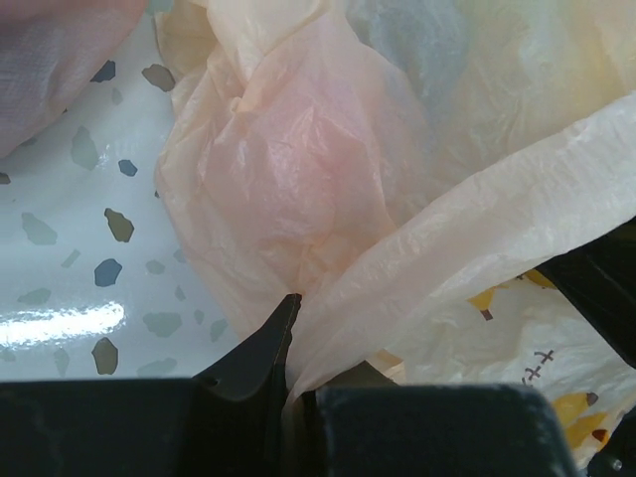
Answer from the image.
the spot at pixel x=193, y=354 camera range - 9 inches
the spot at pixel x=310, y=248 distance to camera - 7 inches
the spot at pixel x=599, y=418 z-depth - 8 inches
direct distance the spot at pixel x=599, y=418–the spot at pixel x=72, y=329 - 11 inches
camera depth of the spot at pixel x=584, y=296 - 7 inches
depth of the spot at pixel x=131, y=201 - 8 inches
